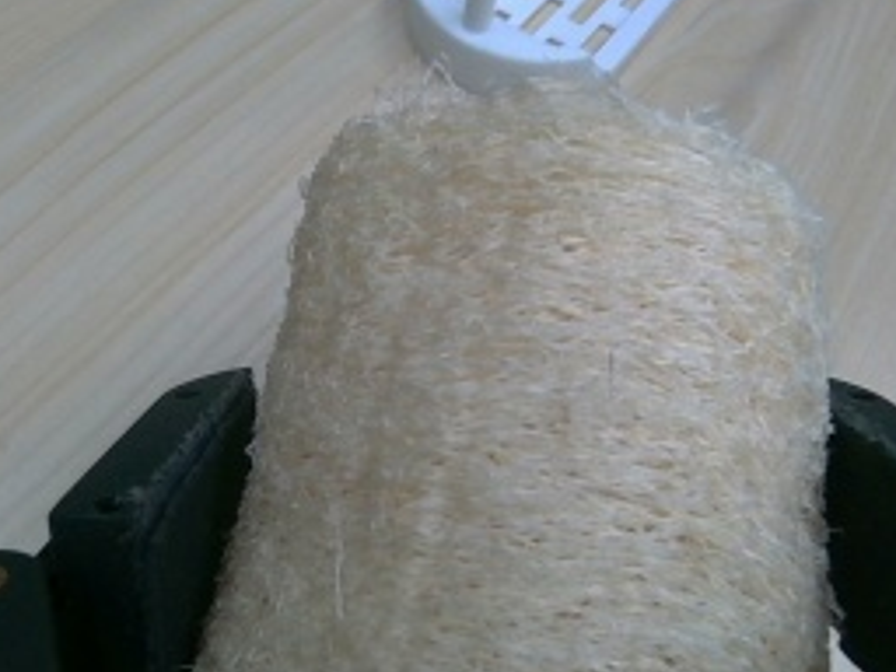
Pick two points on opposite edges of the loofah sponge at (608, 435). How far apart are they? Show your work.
Actual size ~ 5.7 cm
Endpoints: (257, 435), (824, 435)
Size in pixels = 824 - 257 = 567 px
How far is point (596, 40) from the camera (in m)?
0.223
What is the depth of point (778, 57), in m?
0.229
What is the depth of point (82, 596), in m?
0.065
